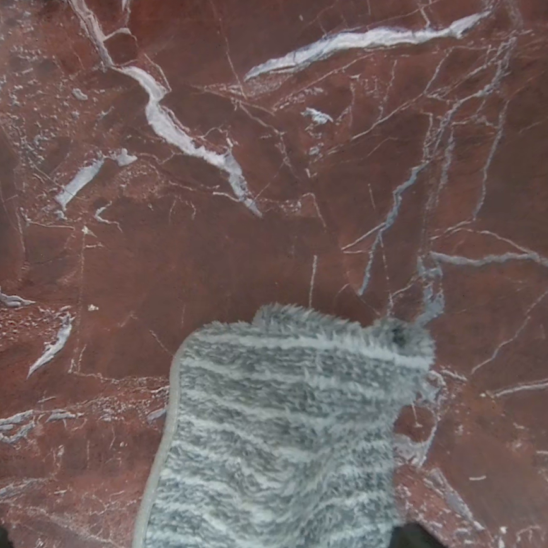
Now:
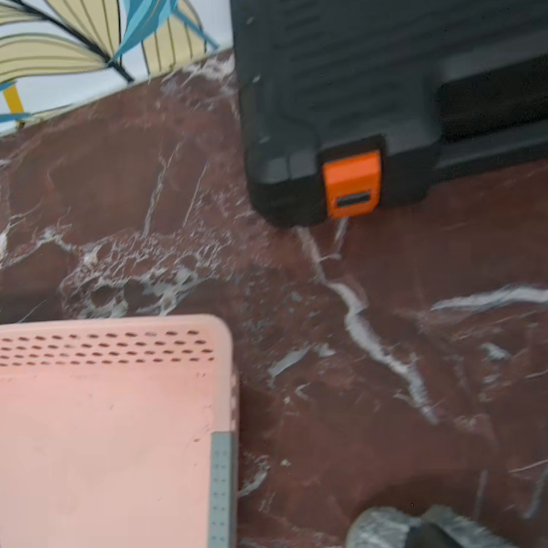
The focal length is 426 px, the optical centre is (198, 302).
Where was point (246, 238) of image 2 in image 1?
[2, 24]
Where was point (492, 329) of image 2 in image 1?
[314, 90]
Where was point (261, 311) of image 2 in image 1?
[37, 123]
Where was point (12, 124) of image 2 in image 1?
out of view
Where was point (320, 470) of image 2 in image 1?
[136, 304]
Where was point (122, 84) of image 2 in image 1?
out of view
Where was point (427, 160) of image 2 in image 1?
out of view
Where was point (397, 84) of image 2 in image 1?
out of view
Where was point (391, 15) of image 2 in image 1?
out of view
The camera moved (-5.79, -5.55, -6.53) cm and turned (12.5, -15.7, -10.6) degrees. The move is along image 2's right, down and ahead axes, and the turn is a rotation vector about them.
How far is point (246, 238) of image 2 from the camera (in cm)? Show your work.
Match in image 1: (2, 24)
Lens distortion: small, but non-square pixels can throw off triangulation
Estimated depth ≈ 37.2 cm
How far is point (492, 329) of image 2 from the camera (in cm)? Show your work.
Match in image 1: (314, 90)
Lens distortion: small, but non-square pixels can throw off triangulation
Estimated depth ≈ 28.4 cm
